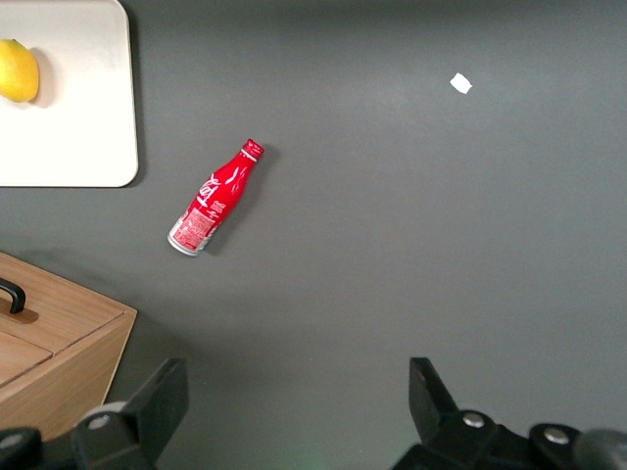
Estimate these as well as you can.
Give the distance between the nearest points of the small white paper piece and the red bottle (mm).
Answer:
286
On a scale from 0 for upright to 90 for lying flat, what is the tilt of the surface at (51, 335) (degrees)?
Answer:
5
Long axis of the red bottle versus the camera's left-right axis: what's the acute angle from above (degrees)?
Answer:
51
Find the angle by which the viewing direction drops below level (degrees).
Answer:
82
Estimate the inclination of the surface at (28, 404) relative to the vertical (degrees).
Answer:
2
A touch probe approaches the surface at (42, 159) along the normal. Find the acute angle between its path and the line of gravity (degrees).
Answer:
0
